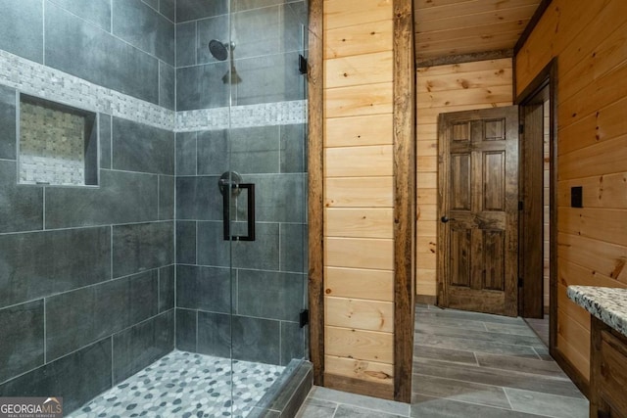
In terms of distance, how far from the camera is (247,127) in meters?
1.98

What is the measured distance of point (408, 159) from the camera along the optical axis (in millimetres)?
1669

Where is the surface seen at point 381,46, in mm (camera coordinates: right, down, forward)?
(371, -886, 1719)

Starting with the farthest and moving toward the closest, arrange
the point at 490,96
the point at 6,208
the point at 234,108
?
the point at 490,96
the point at 234,108
the point at 6,208

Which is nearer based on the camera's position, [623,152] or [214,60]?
[623,152]

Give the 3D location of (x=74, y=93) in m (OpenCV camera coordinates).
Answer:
(-1.23, -0.60, 1.63)

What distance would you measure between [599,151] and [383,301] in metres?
1.39

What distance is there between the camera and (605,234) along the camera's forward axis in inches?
64.0

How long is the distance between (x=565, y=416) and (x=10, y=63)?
3.06 m

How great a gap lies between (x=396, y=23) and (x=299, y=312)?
1.72 metres

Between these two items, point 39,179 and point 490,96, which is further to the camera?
point 490,96

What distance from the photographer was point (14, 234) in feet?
4.55

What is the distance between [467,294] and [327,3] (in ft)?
9.32

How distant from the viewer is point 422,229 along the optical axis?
133 inches

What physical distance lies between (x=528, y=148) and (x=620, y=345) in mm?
2733

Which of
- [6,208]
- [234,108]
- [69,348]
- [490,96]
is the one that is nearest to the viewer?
[6,208]

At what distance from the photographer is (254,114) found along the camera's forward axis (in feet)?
6.54

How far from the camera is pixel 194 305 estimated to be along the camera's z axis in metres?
2.19

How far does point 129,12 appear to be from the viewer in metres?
1.90

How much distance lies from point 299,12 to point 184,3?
85cm

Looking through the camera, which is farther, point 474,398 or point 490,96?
point 490,96

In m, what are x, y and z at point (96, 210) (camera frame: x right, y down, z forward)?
(-1.20, 0.01, 1.75)

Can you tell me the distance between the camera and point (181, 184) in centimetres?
221
